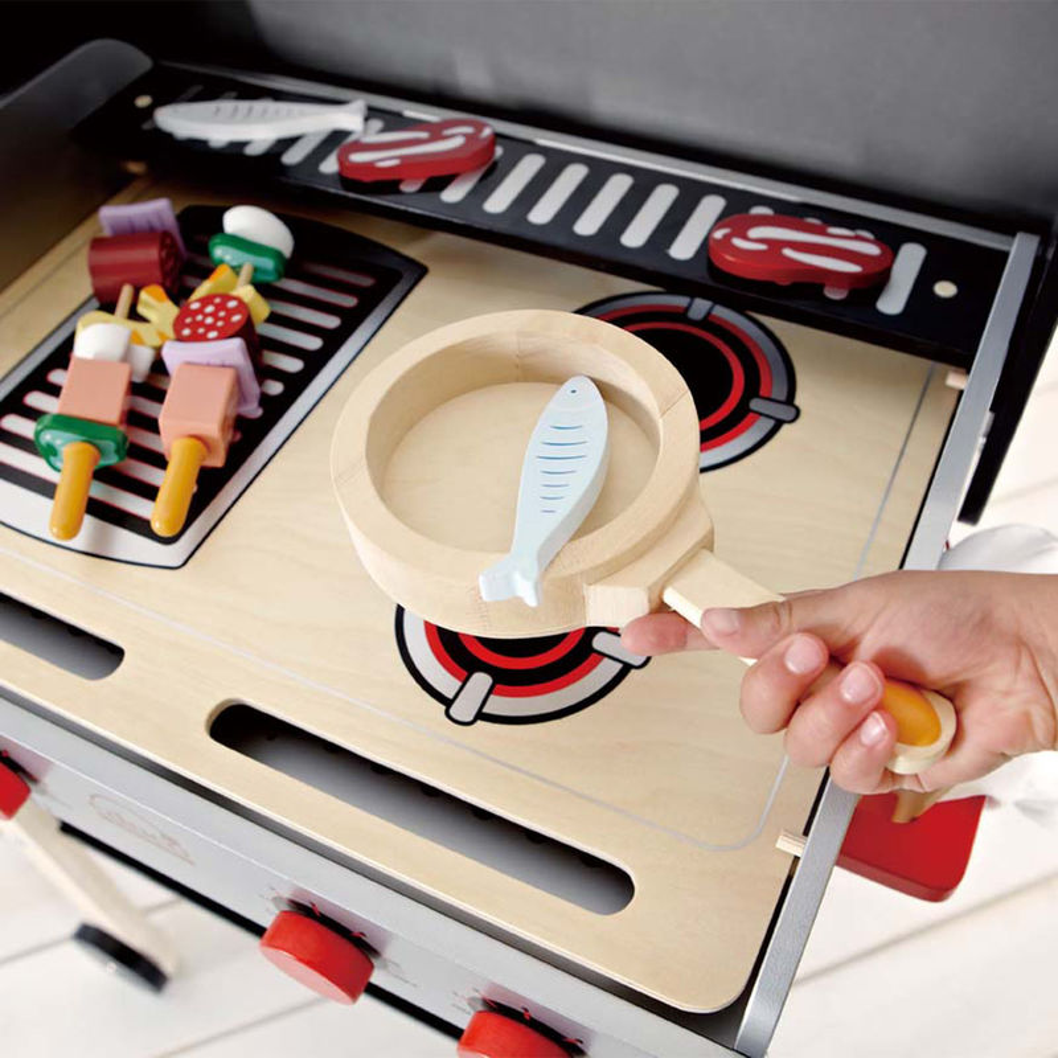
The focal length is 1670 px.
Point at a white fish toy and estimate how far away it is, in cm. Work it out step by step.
Pixel: (554, 488)
Edges: (512, 597), (594, 385)
Size in the image = √((594 - 512)² + (597 - 385)²) = 227 px
Actual size ≈ 6.7 cm
Distance from the camera = focal length × actual size / size in the image = 1670 × 6.7 / 227 = 49.3 cm
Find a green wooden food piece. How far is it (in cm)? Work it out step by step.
Pixel: (74, 431)
Edges: (33, 434), (127, 445)
Size in the image = √((127 - 33)² + (445 - 434)²) = 95 px
Actual size ≈ 3.4 cm
Distance from the camera = focal length × actual size / size in the image = 1670 × 3.4 / 95 = 59.8 cm
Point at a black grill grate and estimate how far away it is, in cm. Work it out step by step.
Pixel: (606, 217)
Edges: (90, 118), (989, 296)
Size in the image = √((989 - 90)² + (296 - 118)²) = 916 px
Actual size ≈ 35.4 cm
Distance from the camera = focal length × actual size / size in the image = 1670 × 35.4 / 916 = 64.5 cm
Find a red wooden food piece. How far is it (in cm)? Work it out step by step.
Pixel: (798, 251)
Edges: (709, 240), (892, 265)
Size in the image = √((892 - 709)² + (265 - 240)²) = 185 px
Actual size ≈ 6.8 cm
Distance from the camera = focal length × actual size / size in the image = 1670 × 6.8 / 185 = 61.4 cm
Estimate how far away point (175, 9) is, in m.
0.746
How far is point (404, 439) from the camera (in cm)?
53.2
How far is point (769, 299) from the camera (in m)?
0.610
